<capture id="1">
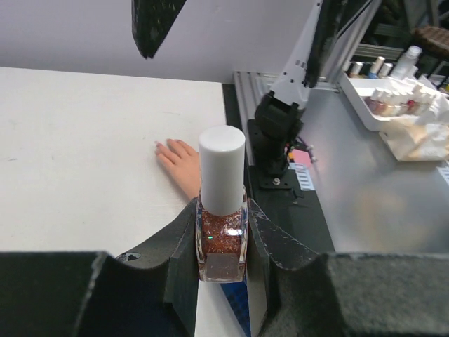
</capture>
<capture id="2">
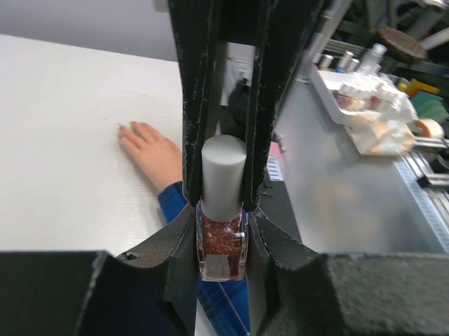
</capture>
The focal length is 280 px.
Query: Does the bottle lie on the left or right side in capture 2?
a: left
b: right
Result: b
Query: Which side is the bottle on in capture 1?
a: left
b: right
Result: b
